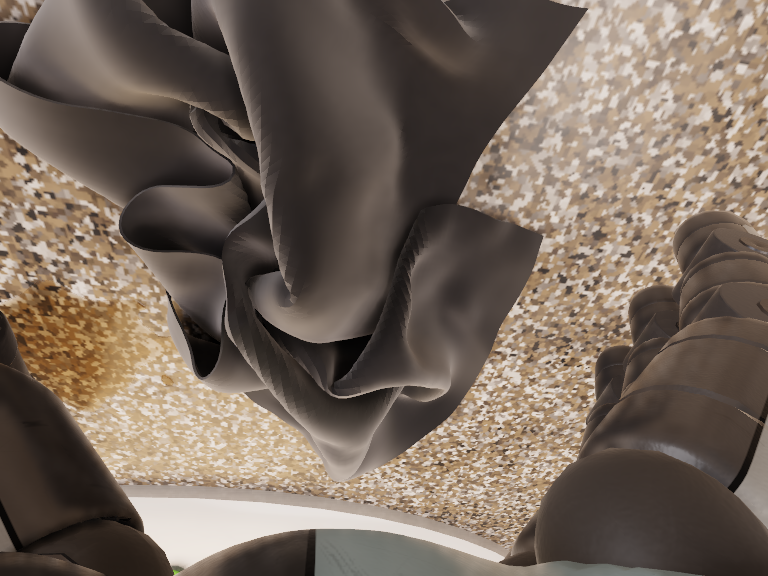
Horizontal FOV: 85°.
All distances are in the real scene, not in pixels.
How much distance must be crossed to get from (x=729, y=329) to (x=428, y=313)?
207mm

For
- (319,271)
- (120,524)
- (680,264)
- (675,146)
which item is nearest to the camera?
(120,524)

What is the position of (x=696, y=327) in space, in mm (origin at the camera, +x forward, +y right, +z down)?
(80, 60, 8)

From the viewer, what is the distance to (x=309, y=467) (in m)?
0.395

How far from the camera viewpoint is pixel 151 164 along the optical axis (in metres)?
0.208

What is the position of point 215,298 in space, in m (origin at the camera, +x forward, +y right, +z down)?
(0.244, -0.098, 0.006)

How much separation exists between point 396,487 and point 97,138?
1.252 feet

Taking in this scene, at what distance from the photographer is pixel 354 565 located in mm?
33

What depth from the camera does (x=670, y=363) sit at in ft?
0.227

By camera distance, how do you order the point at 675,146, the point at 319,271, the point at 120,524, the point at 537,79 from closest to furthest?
the point at 120,524 → the point at 319,271 → the point at 537,79 → the point at 675,146

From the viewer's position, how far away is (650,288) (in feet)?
0.508

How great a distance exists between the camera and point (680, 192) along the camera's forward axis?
0.248 meters

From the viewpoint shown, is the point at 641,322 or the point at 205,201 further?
the point at 205,201

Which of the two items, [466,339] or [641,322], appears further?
[466,339]

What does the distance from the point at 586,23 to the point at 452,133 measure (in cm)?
7.6

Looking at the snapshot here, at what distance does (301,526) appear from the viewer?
41.8cm

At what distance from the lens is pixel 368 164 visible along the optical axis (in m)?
0.185

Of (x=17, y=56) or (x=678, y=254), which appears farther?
(x=17, y=56)

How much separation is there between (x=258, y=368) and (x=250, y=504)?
0.270 meters

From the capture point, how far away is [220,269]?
0.229 meters

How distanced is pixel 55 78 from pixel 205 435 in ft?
0.930

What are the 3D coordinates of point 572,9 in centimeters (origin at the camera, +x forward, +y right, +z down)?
(19.1, 8.6, -12.7)

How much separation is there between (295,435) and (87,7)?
1.041 ft
